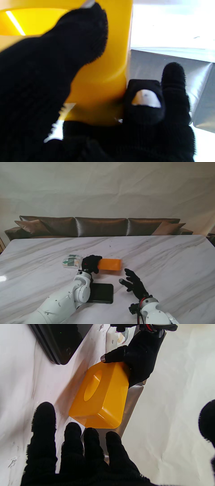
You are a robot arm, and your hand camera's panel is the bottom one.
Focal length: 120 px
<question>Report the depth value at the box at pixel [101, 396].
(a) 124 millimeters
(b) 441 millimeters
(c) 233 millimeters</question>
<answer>(c) 233 millimeters</answer>
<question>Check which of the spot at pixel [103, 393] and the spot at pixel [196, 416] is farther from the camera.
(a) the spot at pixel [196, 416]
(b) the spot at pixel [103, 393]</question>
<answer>(a) the spot at pixel [196, 416]</answer>
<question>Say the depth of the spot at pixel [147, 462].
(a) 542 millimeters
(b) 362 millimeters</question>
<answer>(a) 542 millimeters</answer>
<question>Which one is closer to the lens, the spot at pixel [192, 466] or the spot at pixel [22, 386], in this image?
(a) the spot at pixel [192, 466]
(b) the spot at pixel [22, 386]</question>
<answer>(b) the spot at pixel [22, 386]</answer>
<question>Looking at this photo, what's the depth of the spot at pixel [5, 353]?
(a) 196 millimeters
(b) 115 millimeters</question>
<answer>(b) 115 millimeters</answer>
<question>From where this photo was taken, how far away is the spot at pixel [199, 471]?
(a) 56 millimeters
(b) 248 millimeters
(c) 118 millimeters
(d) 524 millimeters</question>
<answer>(d) 524 millimeters</answer>
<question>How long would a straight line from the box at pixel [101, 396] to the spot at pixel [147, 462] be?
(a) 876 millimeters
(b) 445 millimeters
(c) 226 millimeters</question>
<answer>(b) 445 millimeters</answer>
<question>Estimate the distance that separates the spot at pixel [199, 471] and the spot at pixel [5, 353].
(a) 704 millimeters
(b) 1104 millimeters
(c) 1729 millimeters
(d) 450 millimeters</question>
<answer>(a) 704 millimeters</answer>
